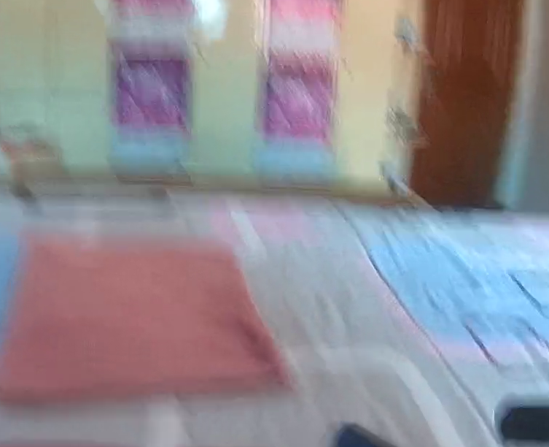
In camera coordinates, pixel (x=434, y=58) has a depth of 11.4 ft.
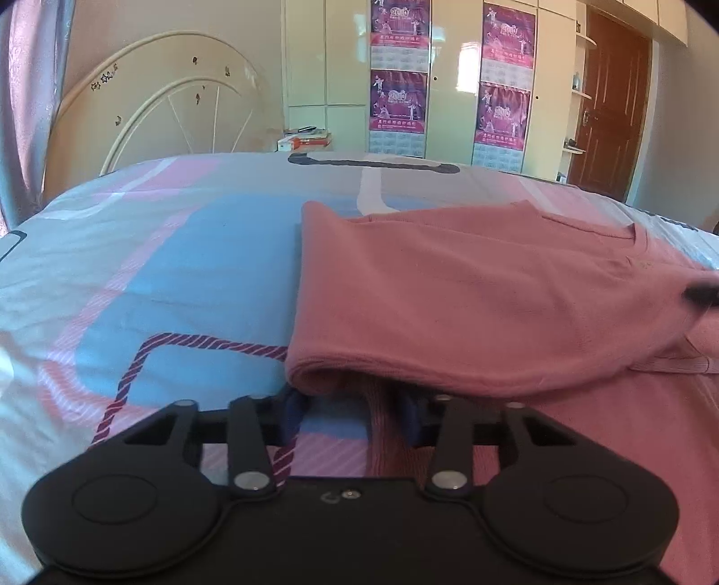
In camera coordinates, pixel (x=606, y=393) has a depth of 0.5 ft.
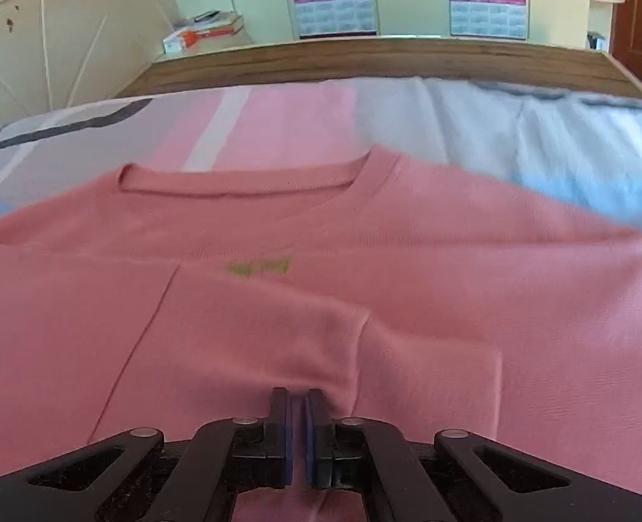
In camera coordinates, pixel (x=126, y=169) has a depth of 1.1 ft.
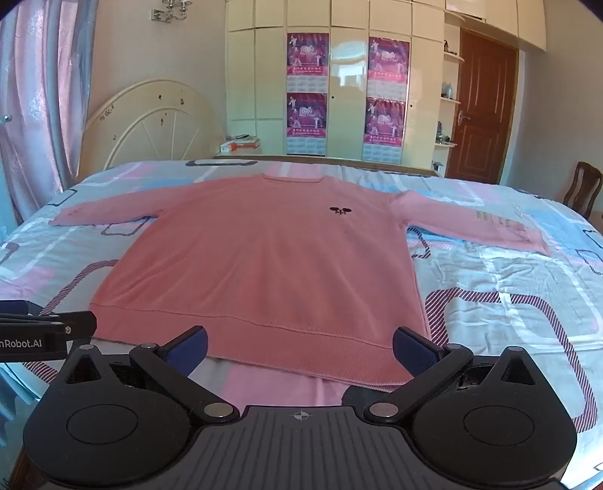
In camera coordinates, pixel (x=437, y=71) has a depth of 6.7 ft.
